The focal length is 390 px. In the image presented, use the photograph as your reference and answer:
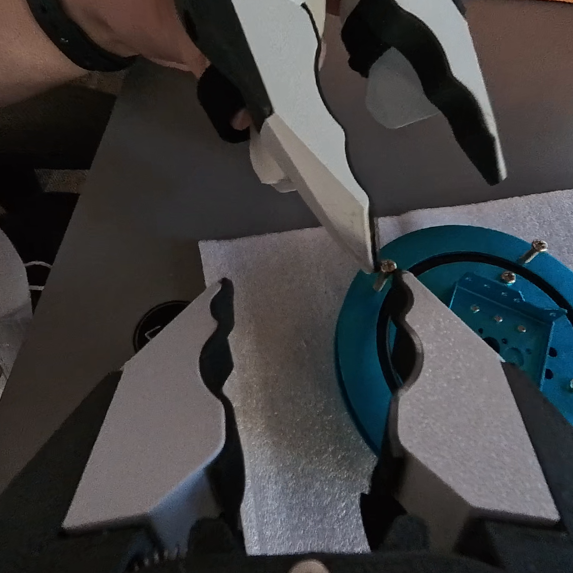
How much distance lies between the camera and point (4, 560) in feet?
0.19

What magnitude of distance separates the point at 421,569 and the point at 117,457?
5.4 cm

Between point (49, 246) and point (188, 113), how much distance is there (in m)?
0.18

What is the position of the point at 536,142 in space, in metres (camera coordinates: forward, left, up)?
(0.250, -0.164, 0.092)

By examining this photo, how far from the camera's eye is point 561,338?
0.498 feet

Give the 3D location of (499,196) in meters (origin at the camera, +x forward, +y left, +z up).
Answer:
(0.227, -0.127, 0.052)

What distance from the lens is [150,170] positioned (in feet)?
0.75

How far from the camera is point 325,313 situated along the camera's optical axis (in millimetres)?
187

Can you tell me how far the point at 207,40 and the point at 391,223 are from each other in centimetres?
12.3

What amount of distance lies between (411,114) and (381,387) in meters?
0.13

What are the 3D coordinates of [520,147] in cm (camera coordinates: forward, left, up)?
(24.8, -15.2, 8.8)

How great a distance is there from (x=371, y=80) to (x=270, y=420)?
0.546ft

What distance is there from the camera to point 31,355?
177 mm

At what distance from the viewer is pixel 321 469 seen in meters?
0.15

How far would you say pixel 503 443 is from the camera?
0.224 feet

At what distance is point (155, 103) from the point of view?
0.838ft

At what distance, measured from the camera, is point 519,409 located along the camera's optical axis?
0.247ft

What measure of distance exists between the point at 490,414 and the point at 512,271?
11.6 centimetres
